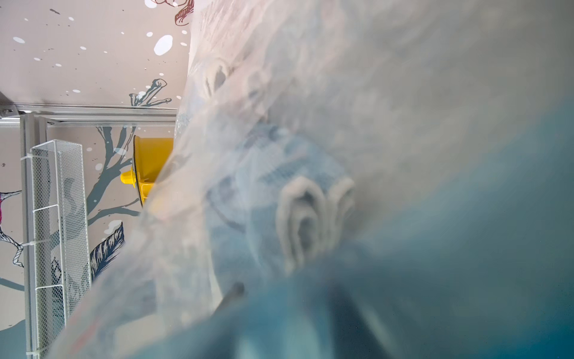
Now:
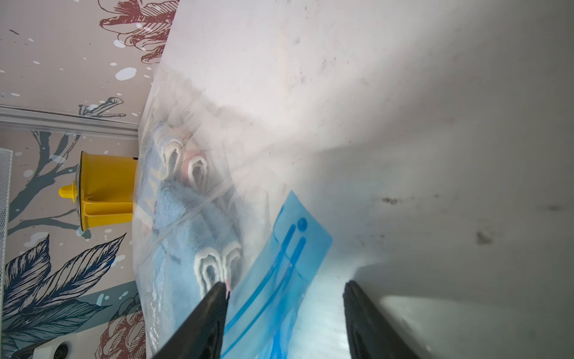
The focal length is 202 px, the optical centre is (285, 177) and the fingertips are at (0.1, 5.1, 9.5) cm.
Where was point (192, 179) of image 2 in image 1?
[247, 95]
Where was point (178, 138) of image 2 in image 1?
[223, 55]
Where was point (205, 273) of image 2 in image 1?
[297, 236]
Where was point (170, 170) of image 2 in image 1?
[217, 97]
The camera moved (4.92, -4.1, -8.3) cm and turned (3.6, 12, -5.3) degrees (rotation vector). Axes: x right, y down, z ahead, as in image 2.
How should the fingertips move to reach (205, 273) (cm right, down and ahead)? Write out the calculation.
In image 1: (297, 236)
Lens distortion: small
With the camera's turn undone = (297, 236) rotated by (-3.6, -12, 5.3) degrees = (248, 250)
Parallax in x = 248 - 205 = 43 px
Pixels from centre = 248 - 285 = -37 px
Depth = (focal length · move right - pixels from centre · move ahead) / parallax = (202 · 4.92 - (-37) · (-8.3)) / 43 = (993.84 - 307.1) / 43 = 686.74 / 43 = 16.0 cm
Right of the camera ≈ -6.3 cm
Down from the camera ≈ 7.1 cm
From the fingertips = (right, down, depth) - fingertips = (-6.3, 7.1, 16.0) - (0.1, 5.1, 9.5) = (-6.4, 2.0, 6.5) cm
Would closing now pinch that exact spot? no
